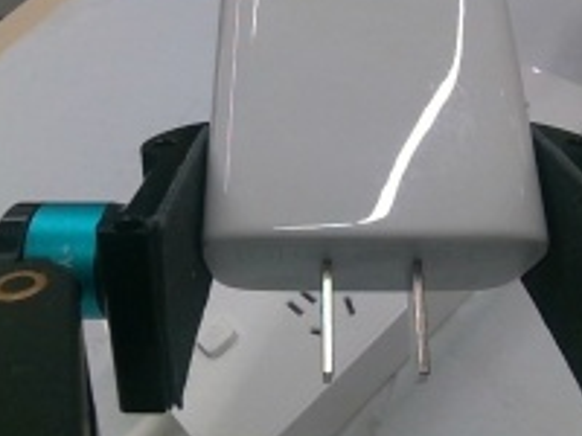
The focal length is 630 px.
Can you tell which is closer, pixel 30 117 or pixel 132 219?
pixel 132 219

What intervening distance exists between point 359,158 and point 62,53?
41.7cm

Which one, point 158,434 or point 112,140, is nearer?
point 158,434

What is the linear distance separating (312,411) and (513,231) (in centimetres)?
13.7

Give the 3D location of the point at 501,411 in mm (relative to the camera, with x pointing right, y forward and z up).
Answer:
(72, 218, -65)

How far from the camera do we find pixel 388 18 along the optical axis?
0.090 meters

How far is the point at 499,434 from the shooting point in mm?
213

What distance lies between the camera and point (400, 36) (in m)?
0.089

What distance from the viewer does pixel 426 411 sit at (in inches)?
8.80

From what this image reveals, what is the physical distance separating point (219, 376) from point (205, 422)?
16mm

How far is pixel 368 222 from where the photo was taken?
0.082 meters

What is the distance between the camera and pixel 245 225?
0.085 meters

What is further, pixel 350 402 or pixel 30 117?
pixel 30 117

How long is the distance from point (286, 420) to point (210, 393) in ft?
0.090

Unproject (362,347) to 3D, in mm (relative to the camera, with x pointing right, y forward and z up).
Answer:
(24, 212, -42)

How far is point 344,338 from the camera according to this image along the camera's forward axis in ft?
0.707

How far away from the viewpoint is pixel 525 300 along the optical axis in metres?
0.243

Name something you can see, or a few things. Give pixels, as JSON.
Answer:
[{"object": "white plug-in charger", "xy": [368, 109]}]
